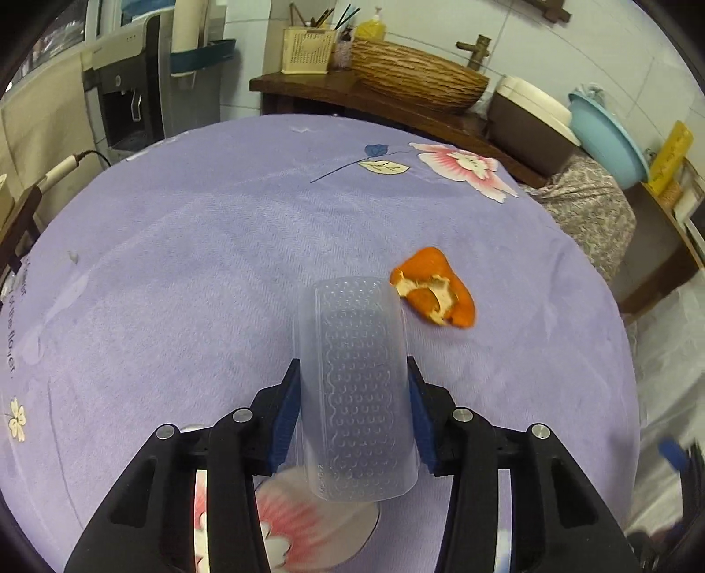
What distance separates the spot at pixel column 468, row 149 from the camera in millimetres? Leave out the unit. -> 509
i need the depth for the spot at pixel column 428, row 393
(in millimetres) Leave out the unit. -> 89
Estimate how far from the lens the spot at pixel column 421, row 177 is. (in millimetres) Leave out the unit. -> 256
checking depth order, the spot at pixel column 461, row 359 or the spot at pixel column 433, row 400 nearer the camera? -> spot at pixel column 433, row 400
What's the camera's distance to the spot at pixel column 391, row 183 in millimetres? Leave out the unit. -> 242
How far from the spot at pixel column 433, row 400 is the spot at pixel column 179, row 234 in millimetres? Leave out the unit. -> 199
need distance the spot at pixel column 428, row 393 to the spot at pixel column 421, row 177
(in millimetres) Leave out the unit. -> 234
What's the distance from my viewpoint to the spot at pixel column 179, row 234 in millimetres? Leave out the unit. -> 171
